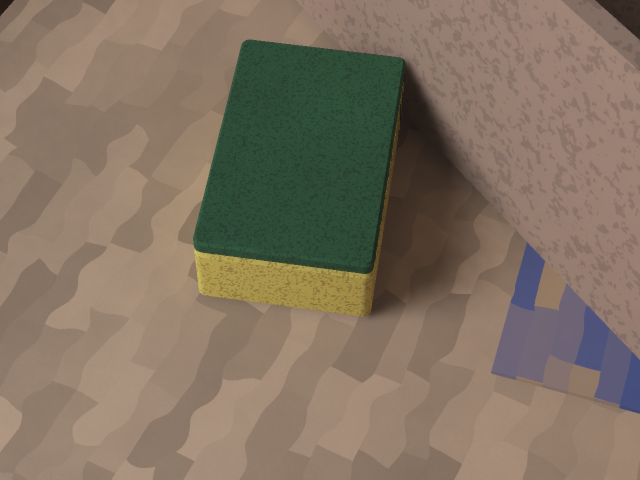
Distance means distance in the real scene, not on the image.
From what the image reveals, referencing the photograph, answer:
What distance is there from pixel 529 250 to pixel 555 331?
1.40 inches

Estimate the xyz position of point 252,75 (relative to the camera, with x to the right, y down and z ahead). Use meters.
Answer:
(-0.025, -0.061, 0.526)

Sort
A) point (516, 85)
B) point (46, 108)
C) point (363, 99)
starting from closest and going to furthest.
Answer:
point (516, 85)
point (363, 99)
point (46, 108)

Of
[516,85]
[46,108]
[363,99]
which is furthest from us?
[46,108]

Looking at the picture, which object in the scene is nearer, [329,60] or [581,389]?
[581,389]

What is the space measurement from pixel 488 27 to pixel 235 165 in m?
0.102

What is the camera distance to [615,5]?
1.931 feet

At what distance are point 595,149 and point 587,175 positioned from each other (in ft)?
0.046

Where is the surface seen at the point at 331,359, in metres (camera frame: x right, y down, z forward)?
(0.004, 0.042, 0.496)

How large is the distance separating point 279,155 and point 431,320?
80 millimetres

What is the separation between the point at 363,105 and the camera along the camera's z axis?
20.39 inches

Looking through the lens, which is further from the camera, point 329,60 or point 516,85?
point 329,60

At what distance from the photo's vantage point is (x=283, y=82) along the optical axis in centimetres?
52.4

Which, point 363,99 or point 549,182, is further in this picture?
point 363,99

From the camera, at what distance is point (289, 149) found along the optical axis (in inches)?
19.92

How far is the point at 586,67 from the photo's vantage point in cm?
43.4

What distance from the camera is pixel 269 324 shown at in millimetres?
504

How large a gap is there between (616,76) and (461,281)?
0.118m

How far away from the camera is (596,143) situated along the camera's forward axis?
1.478 ft

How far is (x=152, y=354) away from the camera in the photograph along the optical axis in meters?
0.497

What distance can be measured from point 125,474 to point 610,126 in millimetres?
195

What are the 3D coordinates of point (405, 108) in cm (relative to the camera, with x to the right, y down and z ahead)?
(3.4, -5.2, 55.5)

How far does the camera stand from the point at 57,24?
1.926ft
